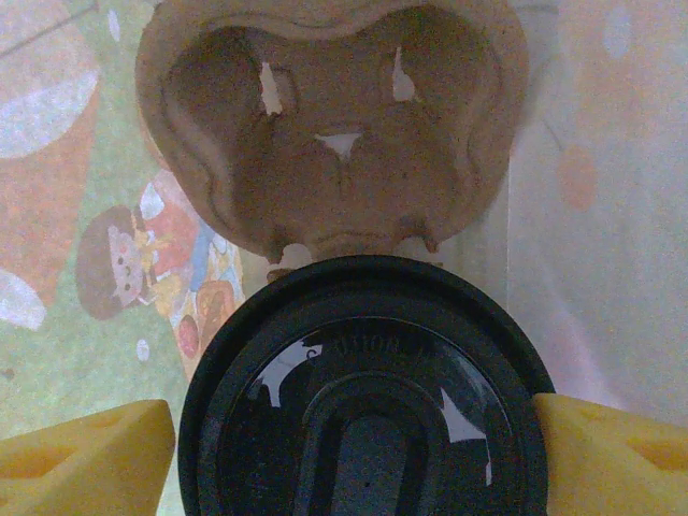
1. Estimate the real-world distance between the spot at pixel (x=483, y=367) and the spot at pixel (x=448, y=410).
0.011 metres.
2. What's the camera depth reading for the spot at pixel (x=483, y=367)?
0.084 metres.
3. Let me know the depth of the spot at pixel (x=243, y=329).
0.099 metres.
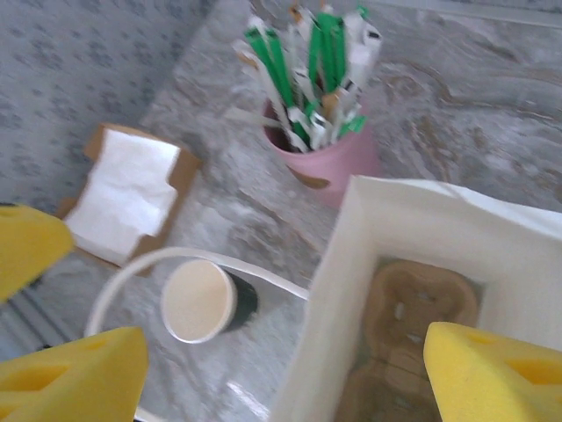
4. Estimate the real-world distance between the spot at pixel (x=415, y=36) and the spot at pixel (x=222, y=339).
0.515 metres.
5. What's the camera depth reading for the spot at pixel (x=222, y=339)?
0.464 metres.
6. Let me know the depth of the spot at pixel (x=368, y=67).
0.273 metres.
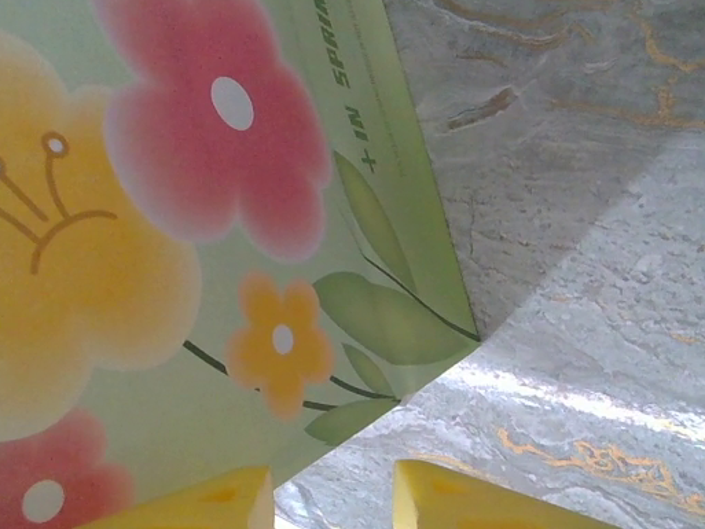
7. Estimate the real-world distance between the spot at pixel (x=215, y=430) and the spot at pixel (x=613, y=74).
0.145 metres.
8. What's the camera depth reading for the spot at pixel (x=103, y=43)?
0.093 metres.
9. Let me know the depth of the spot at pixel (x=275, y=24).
0.138 metres.
